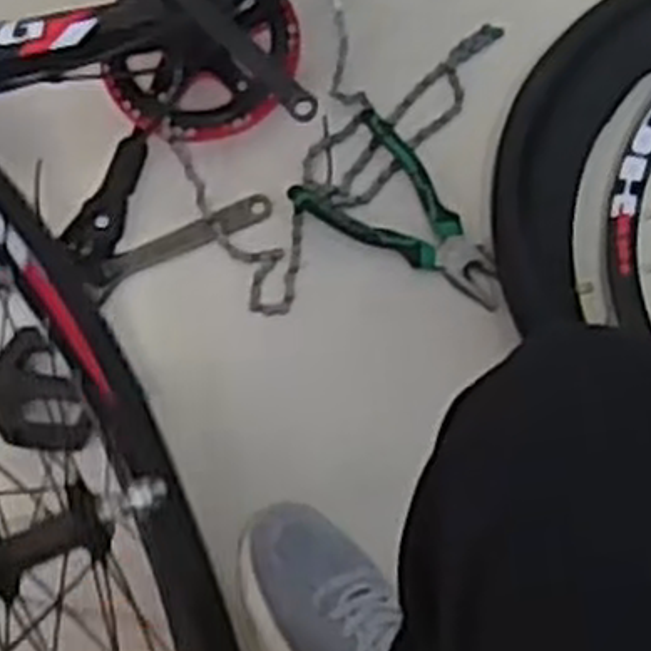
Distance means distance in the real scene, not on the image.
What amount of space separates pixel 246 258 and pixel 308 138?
0.360 ft

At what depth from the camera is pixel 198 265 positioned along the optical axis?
100.0 cm

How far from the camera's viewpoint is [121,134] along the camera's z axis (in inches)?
40.01

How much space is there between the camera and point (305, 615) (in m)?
0.851

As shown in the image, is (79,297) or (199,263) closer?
(79,297)

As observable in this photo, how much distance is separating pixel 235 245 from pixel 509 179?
22.4cm

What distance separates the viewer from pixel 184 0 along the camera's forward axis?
0.896 meters

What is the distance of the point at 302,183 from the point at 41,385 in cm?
25.7

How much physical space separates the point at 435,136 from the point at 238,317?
0.217m

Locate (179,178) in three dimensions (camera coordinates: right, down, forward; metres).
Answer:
(-0.117, -0.119, 1.013)

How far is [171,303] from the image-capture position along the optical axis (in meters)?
0.990

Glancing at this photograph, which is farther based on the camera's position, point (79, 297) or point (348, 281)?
point (348, 281)

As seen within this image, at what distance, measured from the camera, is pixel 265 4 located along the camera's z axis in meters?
1.005

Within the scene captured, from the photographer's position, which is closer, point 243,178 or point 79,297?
point 79,297

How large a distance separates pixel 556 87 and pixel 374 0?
0.169 metres

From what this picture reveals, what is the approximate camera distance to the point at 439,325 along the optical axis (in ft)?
3.170

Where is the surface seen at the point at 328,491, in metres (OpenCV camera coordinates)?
(0.003, 0.120, 0.930)

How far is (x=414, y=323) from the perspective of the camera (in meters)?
0.971

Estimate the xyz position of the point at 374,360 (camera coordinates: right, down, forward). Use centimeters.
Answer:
(3.8, 2.7, 96.9)

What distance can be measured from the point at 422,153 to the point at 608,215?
15.8cm

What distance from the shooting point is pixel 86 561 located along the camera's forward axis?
2.122 feet
